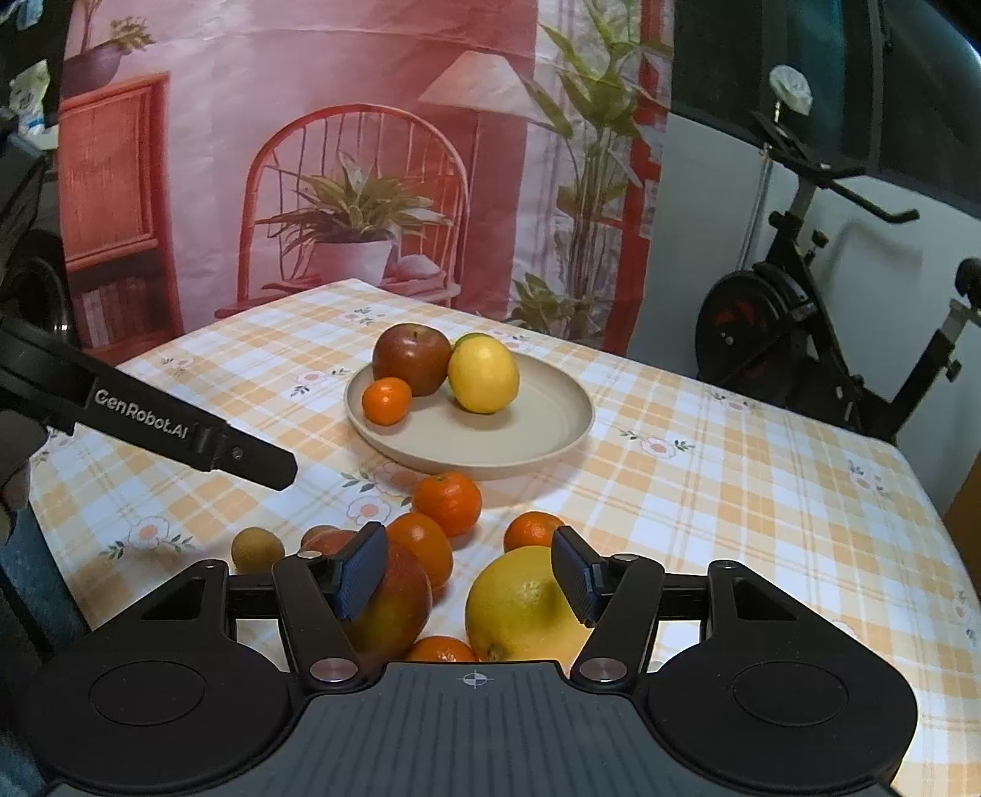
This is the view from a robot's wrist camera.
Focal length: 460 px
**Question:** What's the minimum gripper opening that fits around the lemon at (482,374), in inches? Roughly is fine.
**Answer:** About 2 in.

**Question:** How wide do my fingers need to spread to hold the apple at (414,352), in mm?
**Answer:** Roughly 63 mm.

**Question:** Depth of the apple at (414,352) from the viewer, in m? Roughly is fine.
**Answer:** 0.36 m from the camera.

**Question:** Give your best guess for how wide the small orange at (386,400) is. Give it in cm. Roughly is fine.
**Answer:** About 4 cm.

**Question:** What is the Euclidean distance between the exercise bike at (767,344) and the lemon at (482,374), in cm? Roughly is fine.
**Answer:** Estimated: 116 cm.

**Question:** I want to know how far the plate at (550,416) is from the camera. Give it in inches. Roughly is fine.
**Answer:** I'd say 15 in.

